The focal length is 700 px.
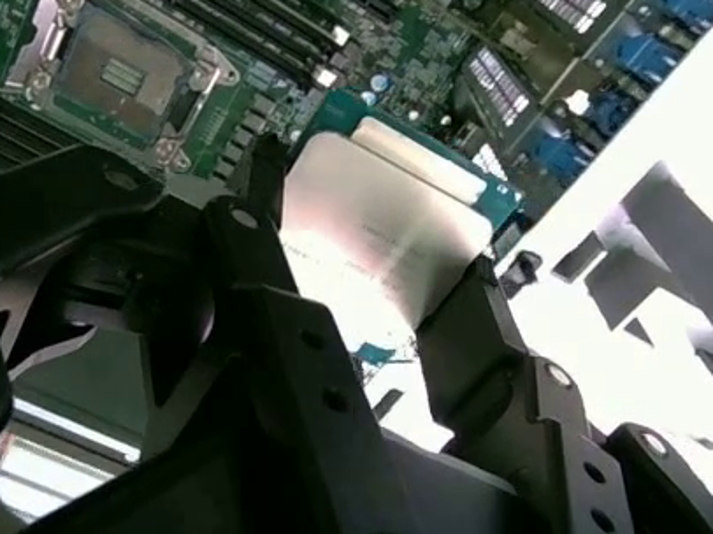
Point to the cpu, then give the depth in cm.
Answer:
(388, 216), 15.1 cm

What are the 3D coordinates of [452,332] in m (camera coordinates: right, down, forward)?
(0.020, 0.014, 0.147)

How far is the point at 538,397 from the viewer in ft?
0.378

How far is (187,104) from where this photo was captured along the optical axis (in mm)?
350

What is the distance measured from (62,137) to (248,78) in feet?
0.337

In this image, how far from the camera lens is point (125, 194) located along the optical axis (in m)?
0.107

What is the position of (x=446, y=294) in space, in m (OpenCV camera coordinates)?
(0.020, 0.006, 0.155)

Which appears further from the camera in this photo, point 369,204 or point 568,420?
point 369,204

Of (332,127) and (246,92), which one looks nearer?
(332,127)

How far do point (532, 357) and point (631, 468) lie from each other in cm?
2.4

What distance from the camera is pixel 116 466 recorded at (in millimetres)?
273

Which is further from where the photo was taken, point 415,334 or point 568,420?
point 415,334

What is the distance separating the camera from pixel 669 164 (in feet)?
1.323

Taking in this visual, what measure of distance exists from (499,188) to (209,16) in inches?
8.73

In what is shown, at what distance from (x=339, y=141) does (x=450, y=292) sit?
0.041 metres

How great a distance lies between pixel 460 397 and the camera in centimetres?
13.5

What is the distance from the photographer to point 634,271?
0.418 metres

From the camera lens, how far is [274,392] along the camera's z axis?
0.265ft
